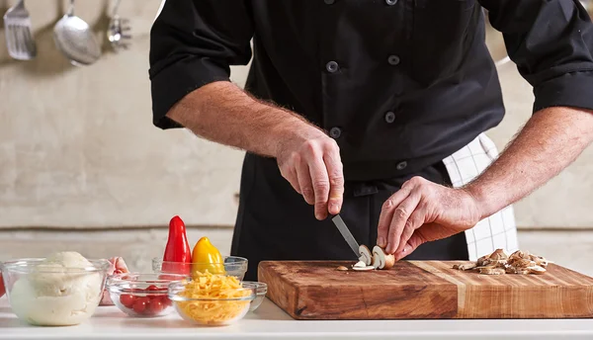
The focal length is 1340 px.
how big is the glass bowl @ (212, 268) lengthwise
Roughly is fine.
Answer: I'd say 17 cm.
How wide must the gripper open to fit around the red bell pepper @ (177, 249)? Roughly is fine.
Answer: Somewhere near 5 cm.
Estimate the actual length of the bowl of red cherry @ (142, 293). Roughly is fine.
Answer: My estimate is 14 cm.
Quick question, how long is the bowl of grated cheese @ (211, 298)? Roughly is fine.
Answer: It measures roughly 14 cm.
